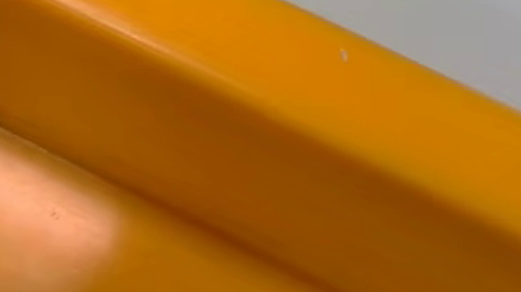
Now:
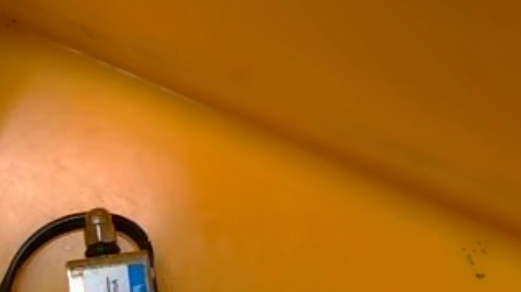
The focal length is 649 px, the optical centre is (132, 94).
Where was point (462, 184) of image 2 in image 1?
[313, 265]
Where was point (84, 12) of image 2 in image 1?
out of view
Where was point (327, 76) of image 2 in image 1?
[187, 175]
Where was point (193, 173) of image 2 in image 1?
[79, 238]
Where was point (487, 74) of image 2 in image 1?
[306, 199]
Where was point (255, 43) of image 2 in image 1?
[124, 141]
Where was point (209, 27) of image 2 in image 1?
[84, 124]
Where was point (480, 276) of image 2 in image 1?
out of view
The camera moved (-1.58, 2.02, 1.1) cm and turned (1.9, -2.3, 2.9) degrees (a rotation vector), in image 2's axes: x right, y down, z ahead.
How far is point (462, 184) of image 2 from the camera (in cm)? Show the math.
In image 1: (313, 265)
Lens distortion: small
With the camera's turn undone = (313, 265) rotated by (-1.9, 2.3, -2.9) degrees = (352, 280)
Parallax in x = 352 - 462 = -110 px
Pixels from centre = 352 - 132 = 220 px
Depth = (focal length * move right - pixels from centre * move ahead) / parallax = (649 * (-1.58) - 220 * 1.1) / (-110) = (-1025.42 - 242) / (-110) = -1267.42 / (-110) = 11.5 cm
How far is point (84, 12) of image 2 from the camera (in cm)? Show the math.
In image 1: out of view, so can't triangulate
Depth by eye ≈ 11.7 cm
